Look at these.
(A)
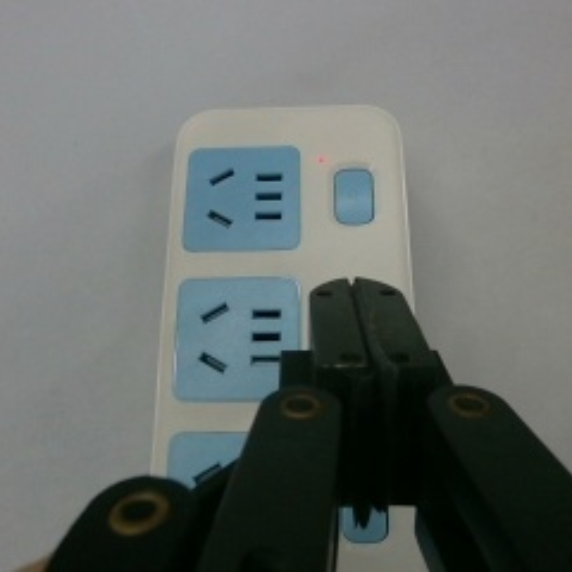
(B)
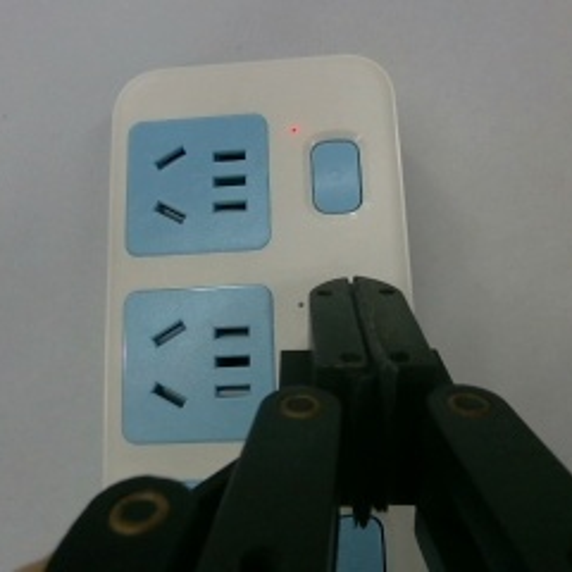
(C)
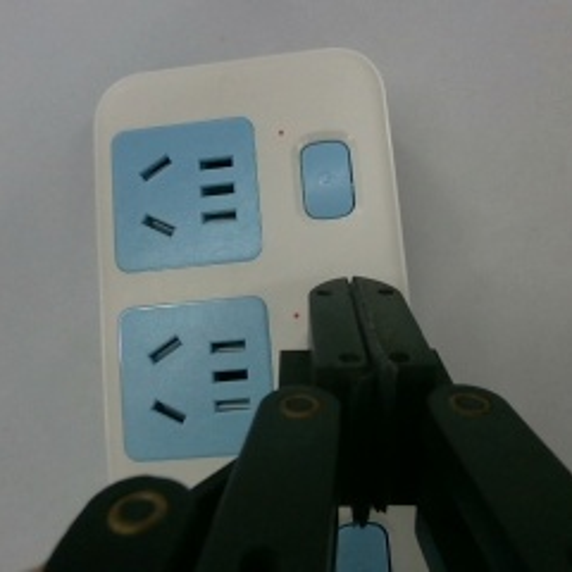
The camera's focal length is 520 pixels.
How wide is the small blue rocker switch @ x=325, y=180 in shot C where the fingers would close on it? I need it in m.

About 0.011 m across.

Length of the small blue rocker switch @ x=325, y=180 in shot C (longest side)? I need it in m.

It's about 0.018 m long.

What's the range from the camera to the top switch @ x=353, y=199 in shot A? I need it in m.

Roughly 0.152 m from the viewpoint.

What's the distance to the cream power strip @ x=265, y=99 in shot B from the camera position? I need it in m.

Somewhere near 0.126 m.

